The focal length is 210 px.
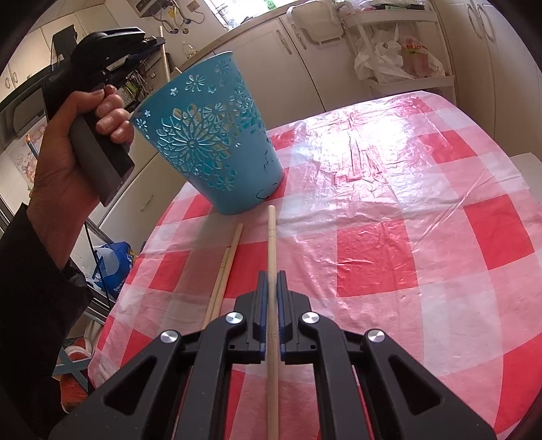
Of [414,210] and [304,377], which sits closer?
[304,377]

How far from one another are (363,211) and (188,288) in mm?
181

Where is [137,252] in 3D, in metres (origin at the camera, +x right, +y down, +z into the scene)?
(-0.822, 0.193, 1.089)

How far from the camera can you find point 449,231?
0.108m

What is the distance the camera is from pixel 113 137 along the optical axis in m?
0.123

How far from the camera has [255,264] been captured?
0.177 m

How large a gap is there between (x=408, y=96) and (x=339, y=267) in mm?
314

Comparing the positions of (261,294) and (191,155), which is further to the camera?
(191,155)

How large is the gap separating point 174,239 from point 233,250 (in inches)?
4.71

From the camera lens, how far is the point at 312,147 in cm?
26.6

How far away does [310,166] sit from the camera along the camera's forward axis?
23.8 centimetres

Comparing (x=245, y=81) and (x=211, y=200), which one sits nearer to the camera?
(x=211, y=200)

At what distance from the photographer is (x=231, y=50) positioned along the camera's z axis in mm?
760

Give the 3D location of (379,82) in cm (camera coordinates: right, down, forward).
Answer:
(38.7, -50.2, 55.7)

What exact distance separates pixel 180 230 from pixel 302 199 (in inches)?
7.10

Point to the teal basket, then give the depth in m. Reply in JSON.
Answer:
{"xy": [217, 142], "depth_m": 0.175}

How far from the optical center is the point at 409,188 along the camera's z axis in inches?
5.87

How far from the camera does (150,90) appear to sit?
129.0 centimetres
